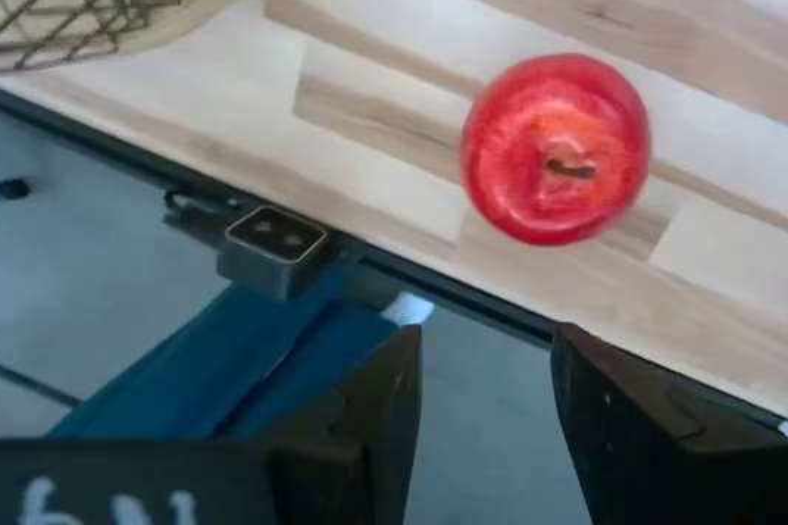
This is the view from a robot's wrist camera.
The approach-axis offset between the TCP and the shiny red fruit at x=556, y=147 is nine centimetres.
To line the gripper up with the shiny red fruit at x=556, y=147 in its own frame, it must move three centimetres up.
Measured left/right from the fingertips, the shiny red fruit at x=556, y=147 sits three centimetres right.
